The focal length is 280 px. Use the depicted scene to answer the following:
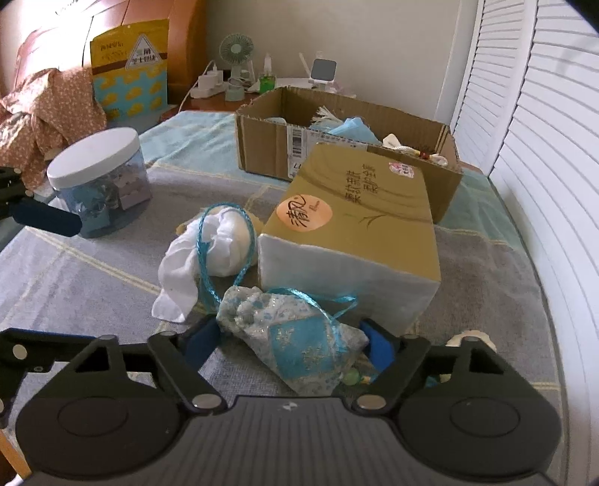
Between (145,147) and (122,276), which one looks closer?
(122,276)

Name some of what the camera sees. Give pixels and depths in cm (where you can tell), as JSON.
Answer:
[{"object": "bed", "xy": [94, 277], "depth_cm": 18.3}, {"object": "open cardboard box", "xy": [265, 146], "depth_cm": 26.3}, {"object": "cream ring", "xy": [485, 339]}, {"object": "white-lidded jar", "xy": [99, 183], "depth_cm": 18.9}, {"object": "gold box", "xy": [359, 232], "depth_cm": 14.0}, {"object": "blue drawstring pouch", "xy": [296, 337], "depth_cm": 13.3}]

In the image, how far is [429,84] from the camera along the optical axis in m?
0.703

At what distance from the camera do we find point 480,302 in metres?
0.177

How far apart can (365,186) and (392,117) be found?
20.7 cm

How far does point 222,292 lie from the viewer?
174 mm

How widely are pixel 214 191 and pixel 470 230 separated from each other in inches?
10.40

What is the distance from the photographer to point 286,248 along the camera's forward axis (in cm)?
13.7

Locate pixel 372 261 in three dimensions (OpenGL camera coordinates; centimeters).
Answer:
(3.9, -0.3, -12.8)

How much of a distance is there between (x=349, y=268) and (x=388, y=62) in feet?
2.952

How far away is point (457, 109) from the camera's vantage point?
0.675 meters

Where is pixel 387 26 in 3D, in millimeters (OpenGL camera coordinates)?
(306, 727, -617)

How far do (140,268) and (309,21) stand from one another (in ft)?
3.062

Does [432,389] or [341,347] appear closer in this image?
[432,389]

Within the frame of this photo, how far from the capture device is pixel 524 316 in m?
0.168

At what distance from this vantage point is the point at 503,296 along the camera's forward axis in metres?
0.181

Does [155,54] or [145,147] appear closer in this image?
[145,147]

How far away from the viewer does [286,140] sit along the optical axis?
24.9 cm
